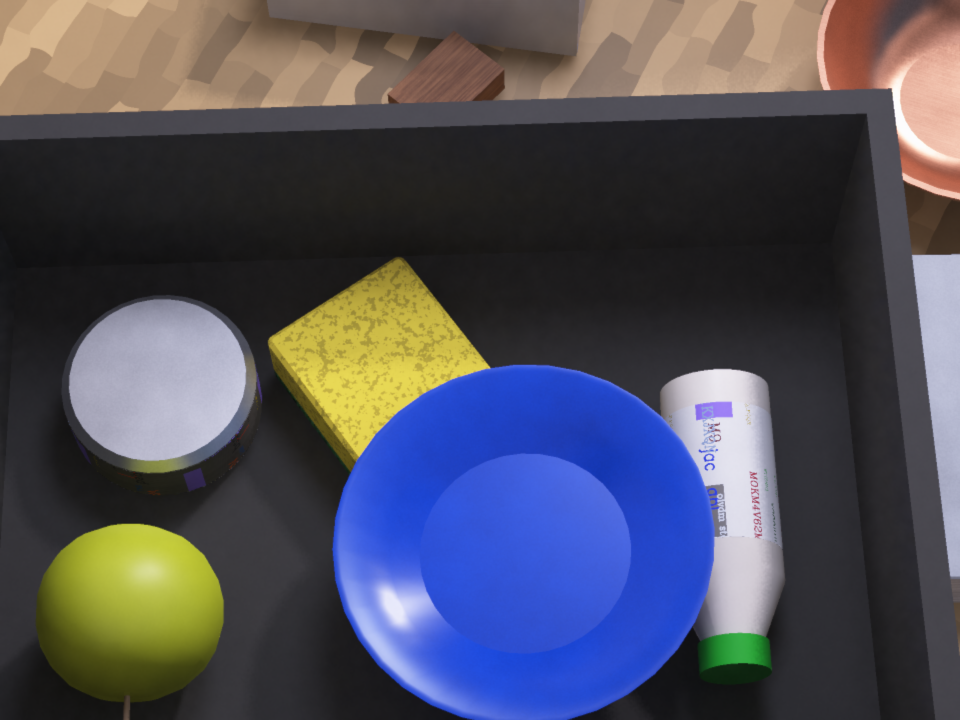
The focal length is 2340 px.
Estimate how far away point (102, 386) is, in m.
1.02
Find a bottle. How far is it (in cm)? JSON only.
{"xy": [741, 515], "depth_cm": 97.5}
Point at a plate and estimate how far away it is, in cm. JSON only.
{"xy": [523, 544], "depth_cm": 97.6}
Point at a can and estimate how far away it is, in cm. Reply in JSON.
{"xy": [162, 395], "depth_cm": 101.4}
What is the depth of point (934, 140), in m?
1.10
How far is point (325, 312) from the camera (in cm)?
102.9
